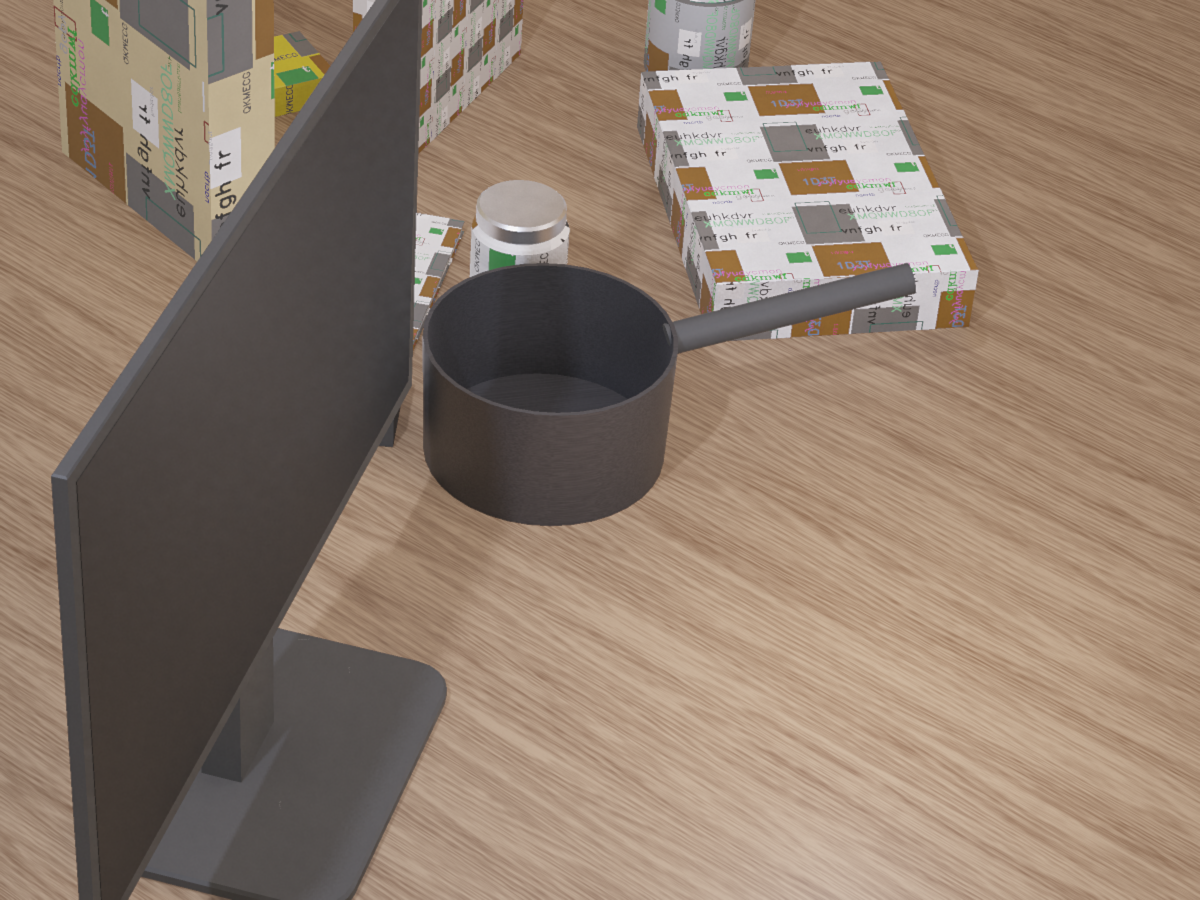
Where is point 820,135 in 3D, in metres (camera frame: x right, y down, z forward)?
(0.168, -0.239, 2.331)

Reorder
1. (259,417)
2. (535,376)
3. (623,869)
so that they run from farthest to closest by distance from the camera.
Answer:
(535,376) > (623,869) > (259,417)

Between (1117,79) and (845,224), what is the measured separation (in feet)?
1.31

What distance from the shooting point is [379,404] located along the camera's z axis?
1.90m

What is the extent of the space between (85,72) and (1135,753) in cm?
92.7

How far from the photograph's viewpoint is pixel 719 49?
243.1cm

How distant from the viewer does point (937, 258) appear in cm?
221.2

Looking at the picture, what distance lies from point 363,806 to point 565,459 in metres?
0.30

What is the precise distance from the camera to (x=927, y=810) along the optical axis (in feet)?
6.06

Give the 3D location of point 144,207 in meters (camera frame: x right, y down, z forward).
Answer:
(-0.337, -0.180, 2.273)

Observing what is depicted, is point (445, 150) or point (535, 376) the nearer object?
point (535, 376)

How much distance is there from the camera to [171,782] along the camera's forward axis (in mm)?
1641

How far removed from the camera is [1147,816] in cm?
185.3

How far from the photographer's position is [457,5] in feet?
7.70

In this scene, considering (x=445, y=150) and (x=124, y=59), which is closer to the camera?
(x=124, y=59)

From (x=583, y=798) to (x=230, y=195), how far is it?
59.3 cm

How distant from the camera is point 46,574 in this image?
6.445ft
